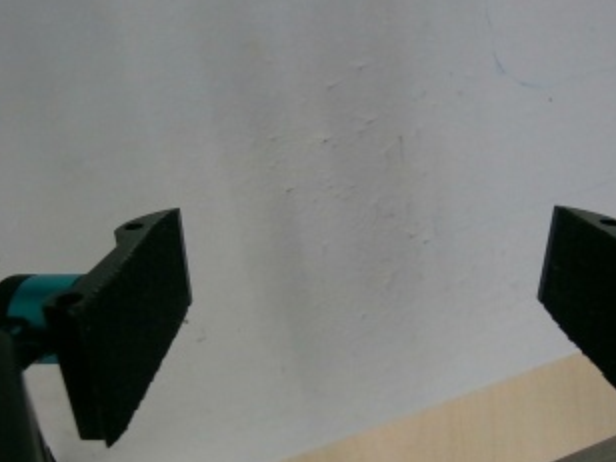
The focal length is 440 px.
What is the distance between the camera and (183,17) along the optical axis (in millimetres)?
208

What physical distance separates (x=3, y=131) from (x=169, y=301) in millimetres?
173

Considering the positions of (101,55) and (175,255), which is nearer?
(175,255)

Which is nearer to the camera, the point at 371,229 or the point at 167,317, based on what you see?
the point at 167,317

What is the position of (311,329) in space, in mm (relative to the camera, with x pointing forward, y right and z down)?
(267, 2, 60)

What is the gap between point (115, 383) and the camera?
7.4 cm

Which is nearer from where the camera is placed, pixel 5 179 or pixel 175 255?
pixel 175 255

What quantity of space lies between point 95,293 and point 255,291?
0.607ft

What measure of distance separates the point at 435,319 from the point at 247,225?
13.6cm

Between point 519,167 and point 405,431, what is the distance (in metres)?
0.191

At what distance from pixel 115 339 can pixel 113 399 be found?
0.033 feet

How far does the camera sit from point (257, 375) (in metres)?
0.268

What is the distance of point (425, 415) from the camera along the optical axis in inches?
11.70

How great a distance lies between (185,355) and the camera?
25.5 centimetres

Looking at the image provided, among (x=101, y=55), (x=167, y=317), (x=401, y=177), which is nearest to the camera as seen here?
(x=167, y=317)

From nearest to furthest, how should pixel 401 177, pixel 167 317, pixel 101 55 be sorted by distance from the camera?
pixel 167 317 < pixel 101 55 < pixel 401 177

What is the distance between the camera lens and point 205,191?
0.232 meters

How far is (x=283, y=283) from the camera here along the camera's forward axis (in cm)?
25.5

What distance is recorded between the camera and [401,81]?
0.759 feet

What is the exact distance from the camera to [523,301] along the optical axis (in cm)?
28.5

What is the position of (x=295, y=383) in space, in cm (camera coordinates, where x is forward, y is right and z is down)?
(27.3, -0.8, 9.6)

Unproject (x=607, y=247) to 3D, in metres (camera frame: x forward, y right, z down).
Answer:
(0.086, 0.061, 0.003)

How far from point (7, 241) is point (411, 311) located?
0.229m
